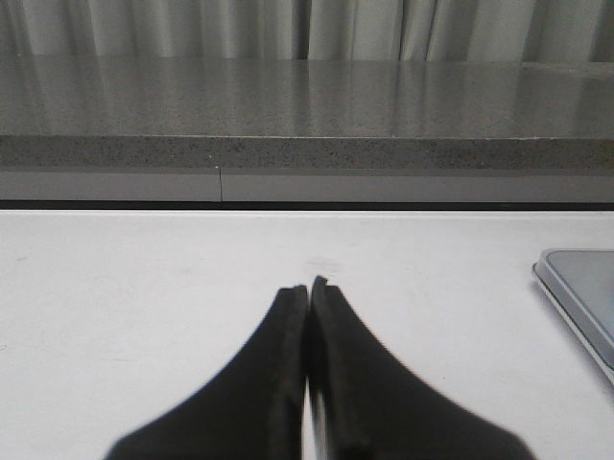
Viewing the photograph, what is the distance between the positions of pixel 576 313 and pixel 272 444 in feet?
1.247

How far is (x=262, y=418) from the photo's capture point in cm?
6.4

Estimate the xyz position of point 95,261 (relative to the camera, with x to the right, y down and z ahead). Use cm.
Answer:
(-21.5, 5.3, 48.0)

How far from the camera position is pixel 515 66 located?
3.439 ft

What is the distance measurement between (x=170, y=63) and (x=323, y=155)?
62.5 centimetres

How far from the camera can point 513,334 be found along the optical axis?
1.268 ft

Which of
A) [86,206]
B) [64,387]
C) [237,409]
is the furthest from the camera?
[86,206]

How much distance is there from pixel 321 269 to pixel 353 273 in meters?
0.032

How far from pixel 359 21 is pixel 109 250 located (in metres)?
0.878

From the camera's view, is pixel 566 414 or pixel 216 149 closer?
pixel 566 414

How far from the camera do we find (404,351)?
368 mm

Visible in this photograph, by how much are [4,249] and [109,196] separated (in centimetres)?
13.0

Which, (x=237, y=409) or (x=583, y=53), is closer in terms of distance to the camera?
(x=237, y=409)

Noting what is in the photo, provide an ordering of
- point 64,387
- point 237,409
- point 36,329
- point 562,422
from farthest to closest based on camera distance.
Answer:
1. point 36,329
2. point 64,387
3. point 562,422
4. point 237,409

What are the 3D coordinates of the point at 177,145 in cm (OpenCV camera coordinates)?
(-15.2, -7.5, 55.2)

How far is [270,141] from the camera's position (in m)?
0.551

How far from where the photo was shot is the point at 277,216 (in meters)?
0.580

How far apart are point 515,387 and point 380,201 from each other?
0.998ft

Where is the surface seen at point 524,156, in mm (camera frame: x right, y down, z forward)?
(258, -62, 565)

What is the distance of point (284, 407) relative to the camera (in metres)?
0.068

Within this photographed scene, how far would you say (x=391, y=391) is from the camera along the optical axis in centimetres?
7.2

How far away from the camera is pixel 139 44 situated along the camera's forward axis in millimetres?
1151

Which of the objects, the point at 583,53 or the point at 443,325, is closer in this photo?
the point at 443,325
